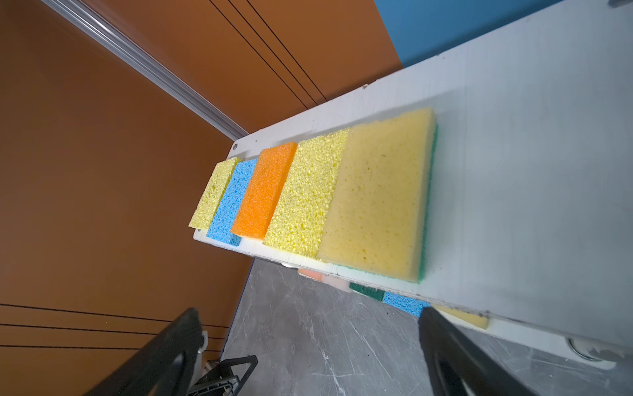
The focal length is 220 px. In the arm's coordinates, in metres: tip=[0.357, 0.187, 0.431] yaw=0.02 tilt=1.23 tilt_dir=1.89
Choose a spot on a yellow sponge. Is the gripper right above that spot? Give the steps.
Yellow sponge: pixel (295, 228)
Spot straight below the gripper: (379, 334)
Gap right in the image ~ -0.058 m
Gap up in the image ~ 0.084 m
Image right, in the arm's axes = (cos(yaw), sin(yaw)) = (cos(0.02), sin(0.02)) = (1.000, 0.020)
Image up, in the arm's axes = (-sin(yaw), cos(yaw)) = (-0.020, 1.000)
Move = gap right * image right + gap up * image up = -0.058 * (1.000, 0.020) + 0.084 * (-0.020, 1.000) = (-0.060, 0.083) m
New position = tip + move = (0.357, 0.187) + (-0.060, 0.083) = (0.297, 0.270) m
Distance to move = sqrt((-0.060)**2 + 0.083**2) = 0.102 m
Lined up (within 0.02 m)? 0.102 >= 0.02, so no
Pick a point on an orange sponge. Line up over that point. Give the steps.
Orange sponge: pixel (264, 187)
Spot straight below the gripper: (379, 334)
Gap right in the image ~ -0.104 m
Gap up in the image ~ 0.149 m
Image right, in the arm's axes = (cos(yaw), sin(yaw)) = (cos(0.02), sin(0.02)) = (1.000, 0.020)
Image up, in the arm's axes = (-sin(yaw), cos(yaw)) = (-0.020, 1.000)
Move = gap right * image right + gap up * image up = -0.104 * (1.000, 0.020) + 0.149 * (-0.020, 1.000) = (-0.107, 0.147) m
New position = tip + move = (0.357, 0.187) + (-0.107, 0.147) = (0.250, 0.334) m
Distance to move = sqrt((-0.107)**2 + 0.147**2) = 0.182 m
Lined up before the move (within 0.02 m)? 0.182 >= 0.02, so no
